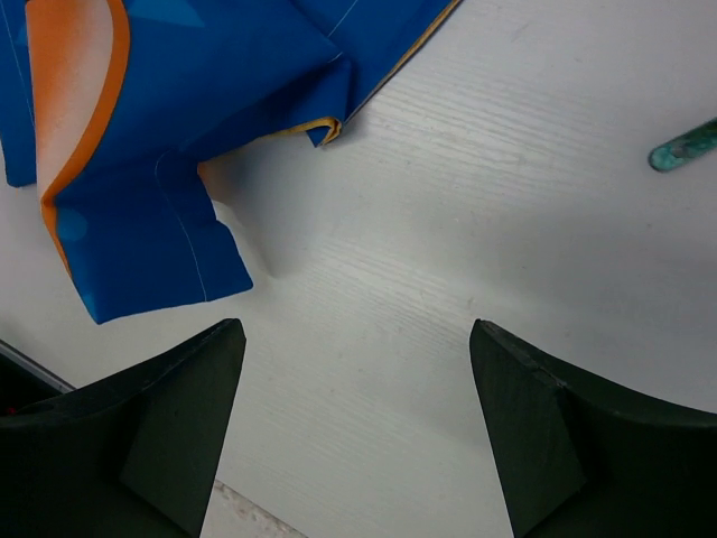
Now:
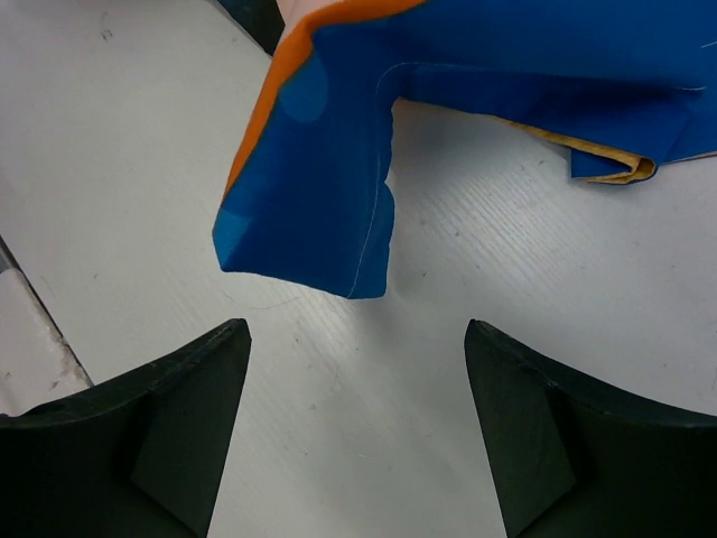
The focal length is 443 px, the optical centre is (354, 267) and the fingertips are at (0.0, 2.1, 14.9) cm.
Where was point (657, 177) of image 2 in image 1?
[354, 120]
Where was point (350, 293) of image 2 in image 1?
[204, 298]
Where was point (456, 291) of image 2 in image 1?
[303, 257]
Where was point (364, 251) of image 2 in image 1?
[201, 269]
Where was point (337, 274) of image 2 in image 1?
[187, 291]
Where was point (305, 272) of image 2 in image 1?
[158, 301]
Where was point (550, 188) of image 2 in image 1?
[314, 159]
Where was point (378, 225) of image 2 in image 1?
[213, 248]
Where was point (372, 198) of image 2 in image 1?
[187, 239]
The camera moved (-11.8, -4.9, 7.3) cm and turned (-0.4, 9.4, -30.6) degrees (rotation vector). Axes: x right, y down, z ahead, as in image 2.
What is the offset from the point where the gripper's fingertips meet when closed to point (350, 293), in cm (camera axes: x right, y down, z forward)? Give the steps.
Same point in image 1: (204, 298)
Lens distortion: small
Without the rotation = (204, 298) rotated by (0.4, -9.4, 30.6) degrees = (127, 191)
Disparity in x = 127 − 350 = -223 px
Pixels from centre = 127 − 354 = -227 px
Depth = (focal length × move right − pixels from centre × move ahead) ÷ disparity = (443 × (-11.8) − (-227) × 7.3) ÷ (-223) = (-5227.4 − (-1657.1)) ÷ (-223) = -3570.3 ÷ (-223) = 16.0 cm
Right of the camera = (x − centre x) × depth ÷ focal length = (350 − 354) × 16.0 ÷ 443 = -0.1 cm
Down from the camera = (y − centre y) × depth ÷ focal length = (293 − 267) × 16.0 ÷ 443 = 0.9 cm
From the fingertips = (right, down, depth) − fingertips = (-0.1, 0.9, 16.0) − (0.0, 2.1, 14.9) = (-0.1, -1.2, 1.1) cm
Between the fingers? no
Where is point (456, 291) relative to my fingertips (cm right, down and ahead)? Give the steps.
Same point in image 1: (303, 257)
Lens distortion: small
Without the rotation = (303, 257) rotated by (0.4, -9.4, 30.6) degrees = (244, 209)
Disparity in x = 244 − 456 = -212 px
Pixels from centre = 244 − 354 = -110 px
Depth = (focal length × move right − pixels from centre × move ahead) ÷ disparity = (443 × (-11.8) − (-110) × 7.3) ÷ (-212) = (-5227.4 − (-803)) ÷ (-212) = -4424.4 ÷ (-212) = 20.9 cm
Right of the camera = (x − centre x) × depth ÷ focal length = (456 − 354) × 20.9 ÷ 443 = 4.8 cm
Down from the camera = (y − centre y) × depth ÷ focal length = (291 − 267) × 20.9 ÷ 443 = 1.1 cm
From the fingertips = (right, down, depth) − fingertips = (4.8, 1.1, 20.9) − (0.0, 2.1, 14.9) = (4.8, -1.0, 6.0) cm
Between the fingers? no
